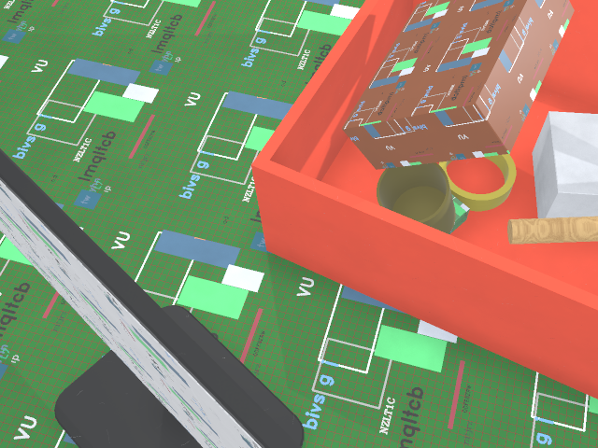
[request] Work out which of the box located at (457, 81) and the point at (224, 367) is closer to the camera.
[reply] the box located at (457, 81)
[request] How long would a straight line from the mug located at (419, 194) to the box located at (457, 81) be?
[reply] ~194 mm
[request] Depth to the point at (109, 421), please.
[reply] ~698 mm
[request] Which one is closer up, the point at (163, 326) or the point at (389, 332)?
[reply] the point at (163, 326)
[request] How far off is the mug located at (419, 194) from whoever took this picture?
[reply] ~775 mm
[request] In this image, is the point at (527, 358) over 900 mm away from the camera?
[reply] no
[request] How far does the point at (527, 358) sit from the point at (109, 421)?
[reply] ~432 mm
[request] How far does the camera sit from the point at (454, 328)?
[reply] ~723 mm
